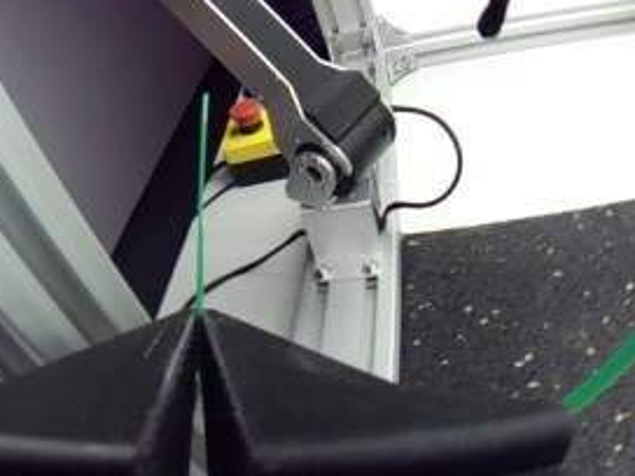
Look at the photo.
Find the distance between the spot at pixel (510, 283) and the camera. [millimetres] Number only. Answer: 413
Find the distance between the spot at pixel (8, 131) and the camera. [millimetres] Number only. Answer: 74
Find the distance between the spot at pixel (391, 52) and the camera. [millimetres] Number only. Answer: 713
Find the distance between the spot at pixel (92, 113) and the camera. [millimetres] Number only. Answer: 1733
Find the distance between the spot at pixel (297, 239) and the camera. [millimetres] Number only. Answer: 498
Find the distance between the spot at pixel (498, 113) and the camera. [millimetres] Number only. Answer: 603
